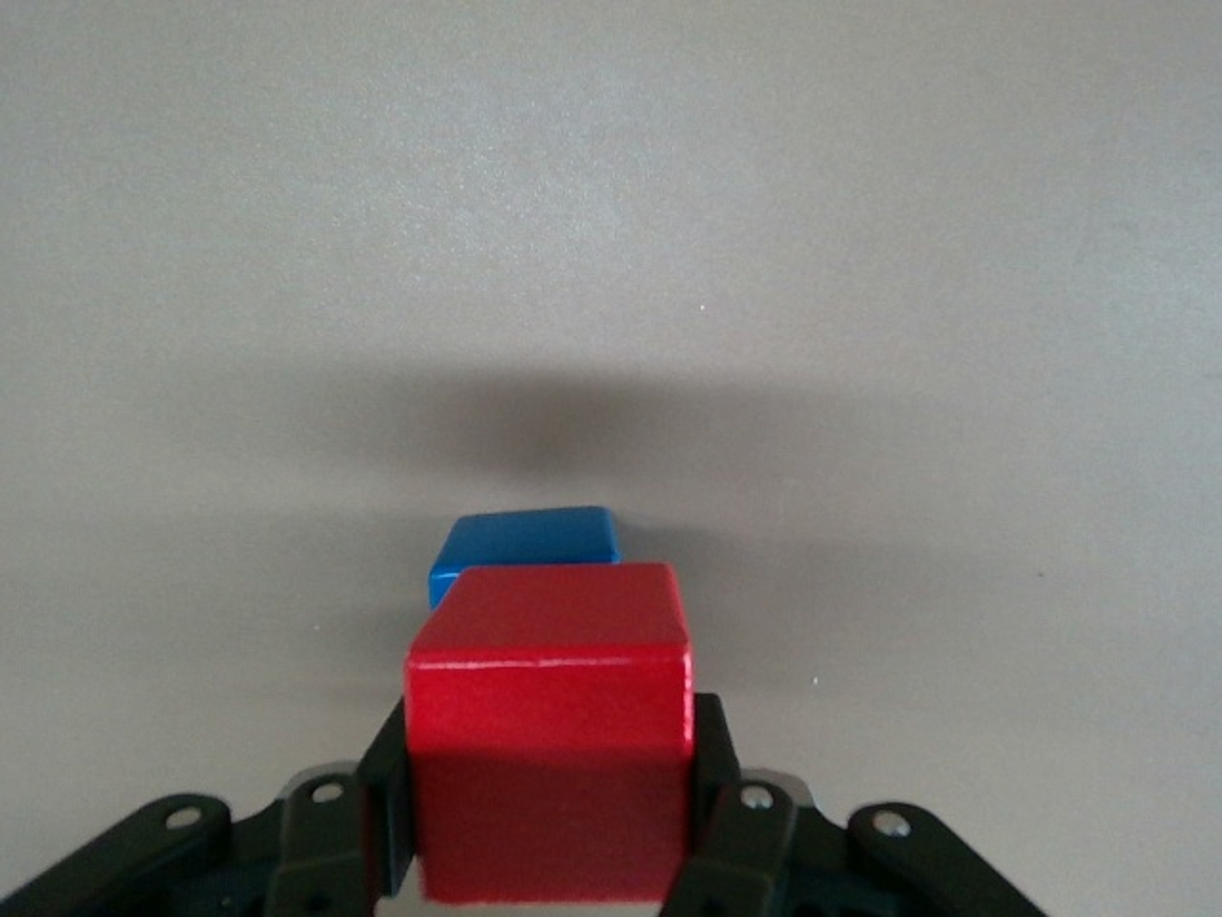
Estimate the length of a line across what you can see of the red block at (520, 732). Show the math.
Physical size: about 4.8 cm
Edges: (409, 734), (692, 731)
Apparent size = sqrt((692 - 409)^2 + (734 - 731)^2) = 283 px
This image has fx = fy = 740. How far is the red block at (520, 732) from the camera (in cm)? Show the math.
Depth = focal length * physical size / apparent size = 740 * 4.8 / 283 = 12.6 cm
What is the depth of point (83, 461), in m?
0.220
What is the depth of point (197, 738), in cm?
24.1
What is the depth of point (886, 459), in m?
0.237
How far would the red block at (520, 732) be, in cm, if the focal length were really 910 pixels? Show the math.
Depth = focal length * physical size / apparent size = 910 * 4.8 / 283 = 15.4 cm
